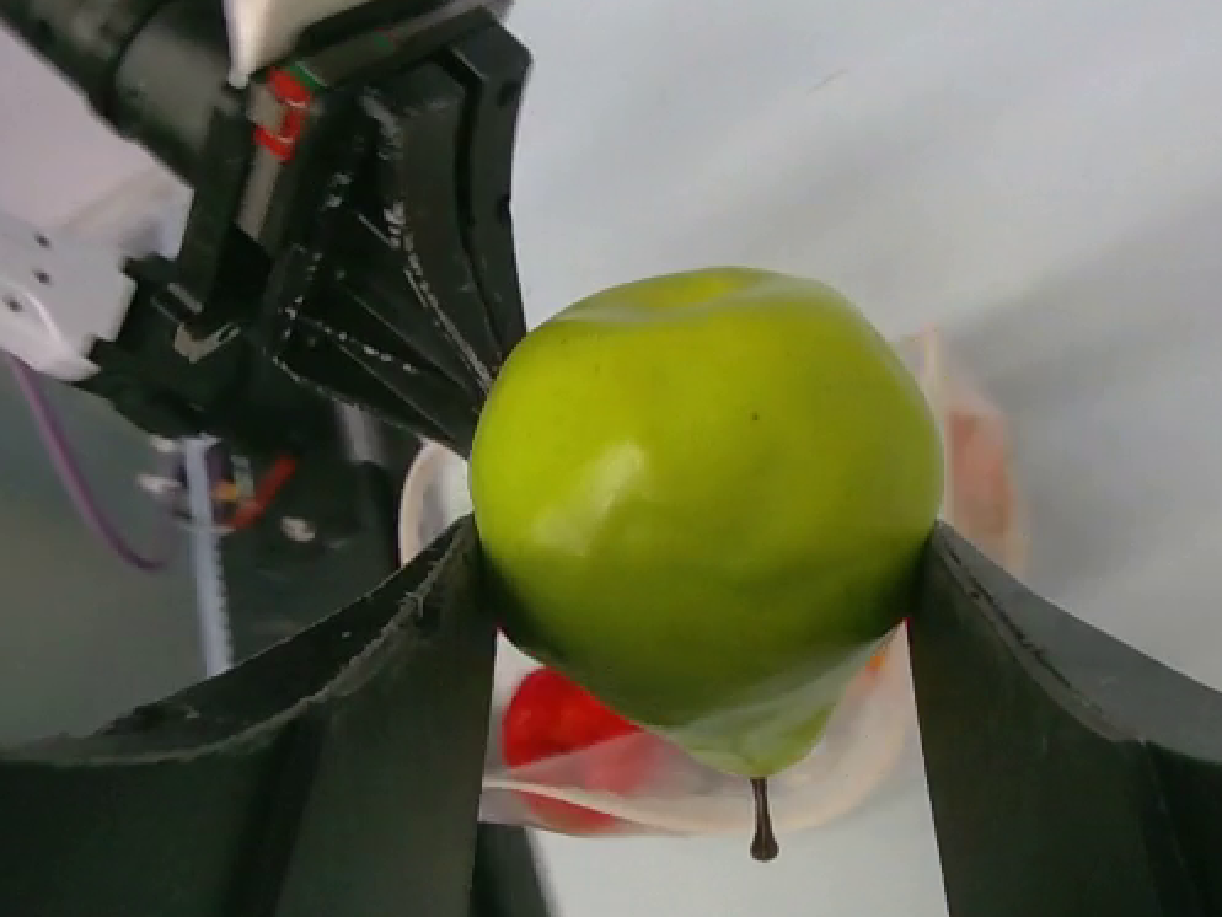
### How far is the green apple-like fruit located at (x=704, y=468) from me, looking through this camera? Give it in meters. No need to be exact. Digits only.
0.12

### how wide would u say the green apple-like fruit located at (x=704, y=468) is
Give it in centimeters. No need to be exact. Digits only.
7

